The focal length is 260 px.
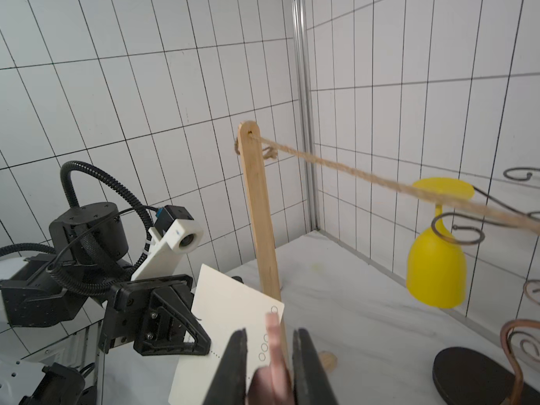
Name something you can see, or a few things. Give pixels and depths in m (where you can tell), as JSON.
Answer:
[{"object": "white postcard", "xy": [226, 326]}, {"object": "pink clothespin", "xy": [274, 351], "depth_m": 0.082}, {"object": "string", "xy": [392, 183]}]

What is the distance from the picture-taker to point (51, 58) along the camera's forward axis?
1.730 feet

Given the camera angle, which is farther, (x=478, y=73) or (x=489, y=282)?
(x=489, y=282)

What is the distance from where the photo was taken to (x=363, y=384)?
0.488m

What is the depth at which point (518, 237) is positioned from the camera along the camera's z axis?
46.0cm

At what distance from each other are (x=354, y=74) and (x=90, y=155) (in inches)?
26.43

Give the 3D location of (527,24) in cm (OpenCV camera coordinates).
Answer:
(37.2, -23.9, 37.0)

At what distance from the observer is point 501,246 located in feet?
1.605

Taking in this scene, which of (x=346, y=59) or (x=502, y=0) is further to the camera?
(x=346, y=59)

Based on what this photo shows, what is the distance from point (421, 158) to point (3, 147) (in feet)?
2.885

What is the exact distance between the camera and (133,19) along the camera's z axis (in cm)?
57.7

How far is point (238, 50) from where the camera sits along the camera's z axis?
0.713 meters

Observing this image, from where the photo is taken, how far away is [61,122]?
1.845 ft

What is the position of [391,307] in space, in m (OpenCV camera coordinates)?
(0.290, 0.231, 0.626)

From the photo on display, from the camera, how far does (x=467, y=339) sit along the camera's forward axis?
53.0 cm

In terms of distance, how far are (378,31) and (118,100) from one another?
0.611m

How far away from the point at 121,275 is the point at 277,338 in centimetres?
30.8
